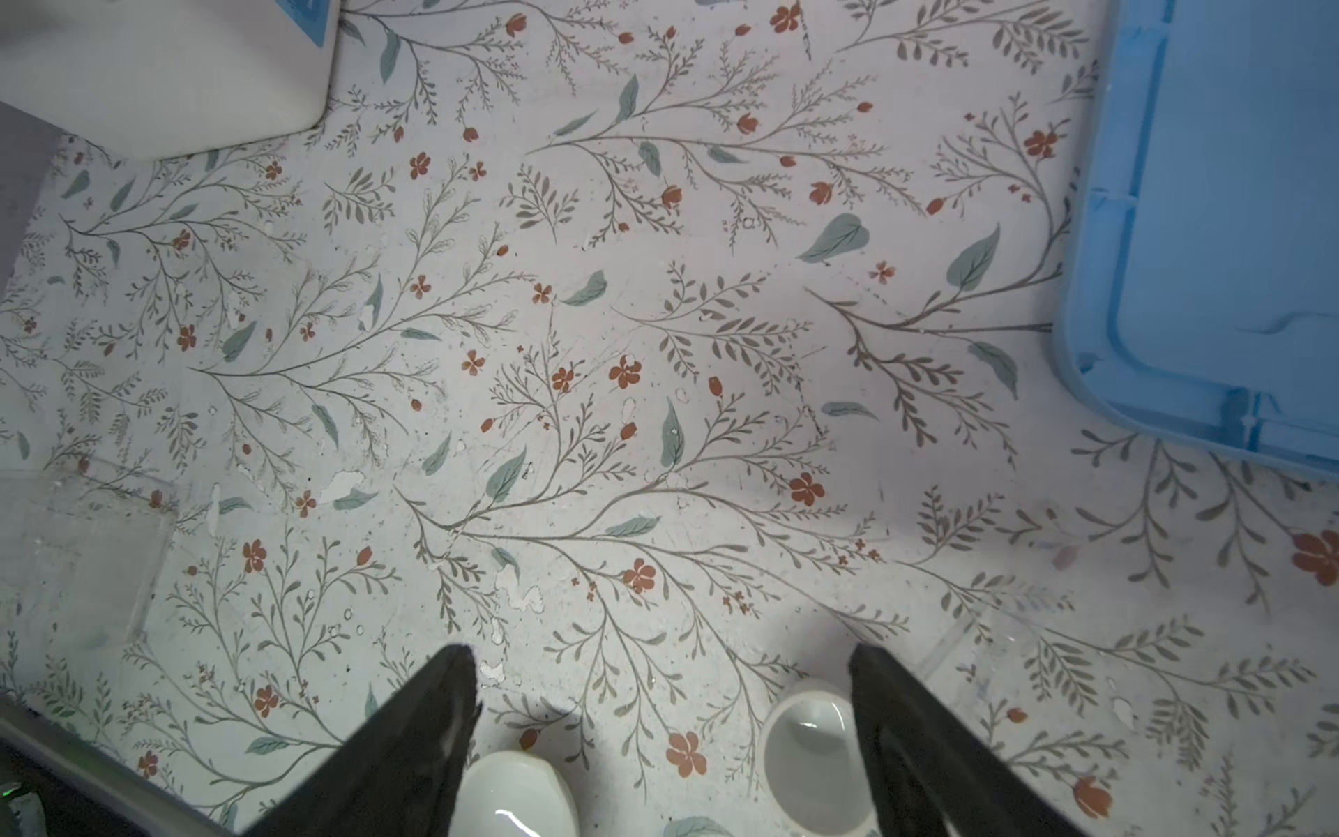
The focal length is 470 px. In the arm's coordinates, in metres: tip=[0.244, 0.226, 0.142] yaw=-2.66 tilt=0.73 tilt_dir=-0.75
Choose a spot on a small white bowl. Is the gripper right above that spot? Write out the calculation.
Small white bowl: at (811, 765)
Spot straight below the gripper: (739, 582)
Offset right in the picture ~ 0.027 m
Offset up in the picture ~ -0.063 m
Picture right, in the arm's axes = (cos(yaw), sin(yaw)) = (cos(-2.66), sin(-2.66)) = (-0.886, -0.463)
Picture up, in the arm's axes = (-sin(yaw), cos(yaw)) = (0.463, -0.886)
Move = offset right * picture right + offset up * picture up = 0.027 * (-0.886, -0.463) + (-0.063) * (0.463, -0.886) = (-0.053, 0.043) m
New position = tip + move = (0.244, 0.226) + (-0.053, 0.043) = (0.191, 0.269) m
Distance to move = sqrt((-0.053)**2 + 0.043**2) = 0.068 m
Lined up (within 0.02 m)? 0.068 >= 0.02, so no
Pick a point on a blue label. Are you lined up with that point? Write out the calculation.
Blue label: at (314, 27)
Spot straight below the gripper: (739, 582)
Offset right in the picture ~ -0.271 m
Offset up in the picture ~ 0.335 m
Picture right, in the arm's axes = (cos(yaw), sin(yaw)) = (cos(-2.66), sin(-2.66)) = (-0.886, -0.463)
Picture up, in the arm's axes = (-sin(yaw), cos(yaw)) = (0.463, -0.886)
Move = offset right * picture right + offset up * picture up = -0.271 * (-0.886, -0.463) + 0.335 * (0.463, -0.886) = (0.395, -0.171) m
New position = tip + move = (0.244, 0.226) + (0.395, -0.171) = (0.639, 0.055) m
Distance to move = sqrt(0.395**2 + (-0.171)**2) = 0.430 m
Lined up (within 0.02 m)? 0.430 >= 0.02, so no
